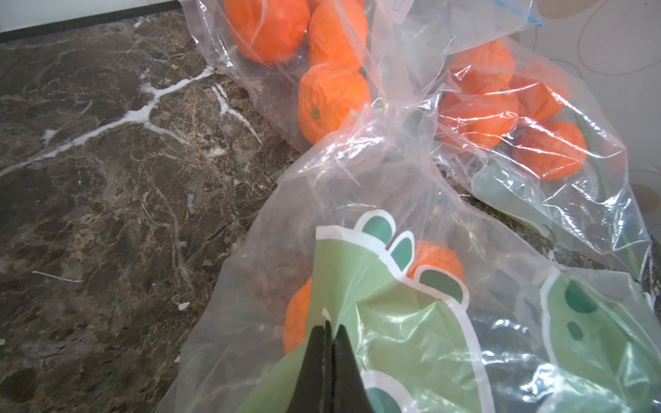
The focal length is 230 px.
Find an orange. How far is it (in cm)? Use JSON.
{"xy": [267, 40], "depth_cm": 18.0}
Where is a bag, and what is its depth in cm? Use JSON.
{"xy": [528, 145], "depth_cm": 27.8}
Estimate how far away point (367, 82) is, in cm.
18.5
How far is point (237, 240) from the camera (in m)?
0.186
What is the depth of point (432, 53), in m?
0.180
